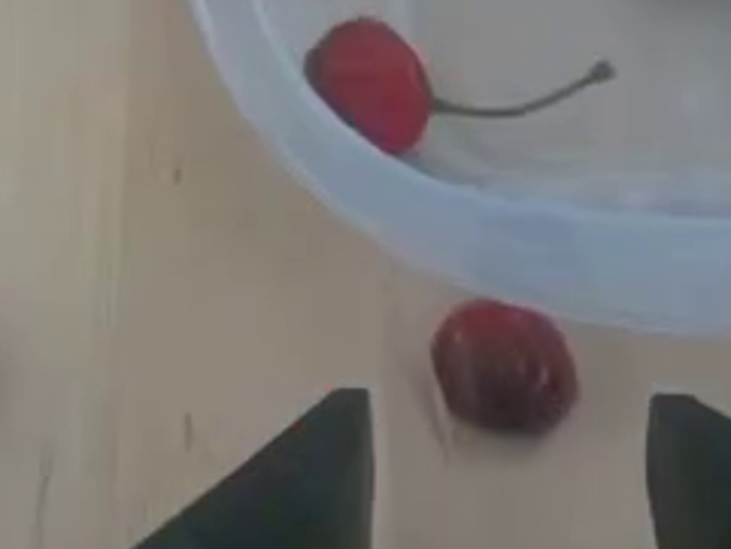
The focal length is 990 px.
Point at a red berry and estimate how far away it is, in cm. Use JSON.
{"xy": [505, 365], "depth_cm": 15.8}
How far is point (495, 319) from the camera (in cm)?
16.2
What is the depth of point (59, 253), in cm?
17.6
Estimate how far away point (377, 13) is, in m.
0.190
